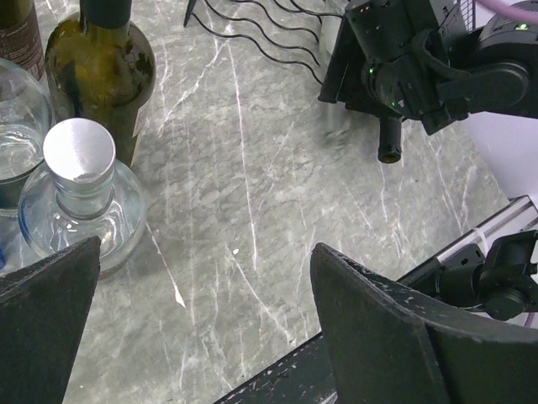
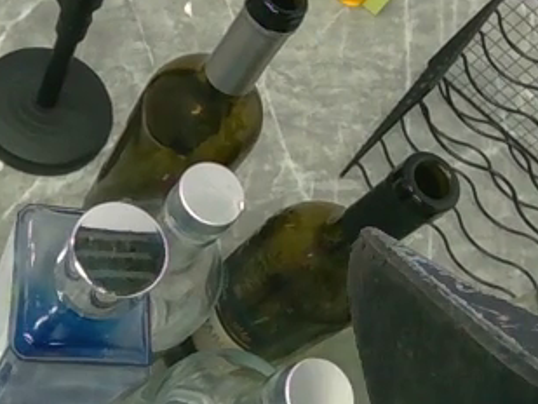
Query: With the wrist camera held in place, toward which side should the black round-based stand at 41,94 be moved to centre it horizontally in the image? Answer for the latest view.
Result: Right
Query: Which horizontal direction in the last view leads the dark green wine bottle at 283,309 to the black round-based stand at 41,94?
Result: Left
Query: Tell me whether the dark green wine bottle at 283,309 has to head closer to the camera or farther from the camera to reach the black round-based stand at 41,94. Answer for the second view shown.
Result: Farther
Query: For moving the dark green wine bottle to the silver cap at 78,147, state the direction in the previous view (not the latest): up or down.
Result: Down
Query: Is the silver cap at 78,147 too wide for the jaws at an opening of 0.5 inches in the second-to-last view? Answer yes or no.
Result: Yes
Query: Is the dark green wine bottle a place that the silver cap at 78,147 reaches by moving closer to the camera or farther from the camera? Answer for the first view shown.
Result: Farther
